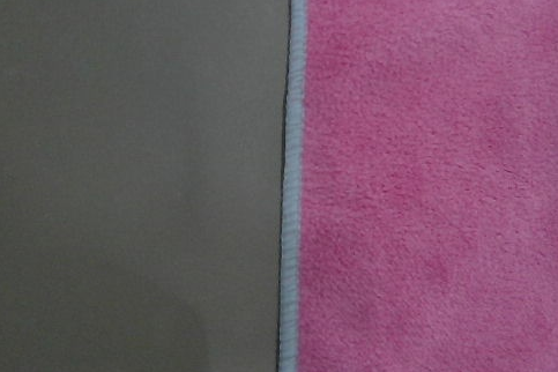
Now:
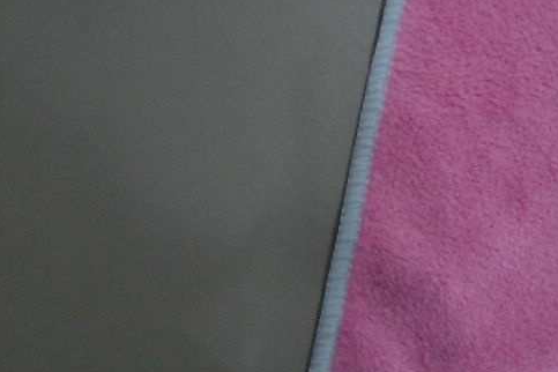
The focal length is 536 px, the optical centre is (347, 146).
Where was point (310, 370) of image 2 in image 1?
out of view
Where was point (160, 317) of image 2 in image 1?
out of view
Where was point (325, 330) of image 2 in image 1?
out of view
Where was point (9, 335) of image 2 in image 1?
out of view
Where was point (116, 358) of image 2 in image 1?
out of view
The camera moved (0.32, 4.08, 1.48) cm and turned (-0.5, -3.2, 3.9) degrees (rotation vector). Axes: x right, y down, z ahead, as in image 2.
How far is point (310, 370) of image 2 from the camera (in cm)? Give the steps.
Match in image 1: out of view, so can't triangulate
Depth by eye: about 15.8 cm
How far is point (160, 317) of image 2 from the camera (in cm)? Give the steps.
Match in image 1: out of view, so can't triangulate
Depth by eye: about 14.6 cm
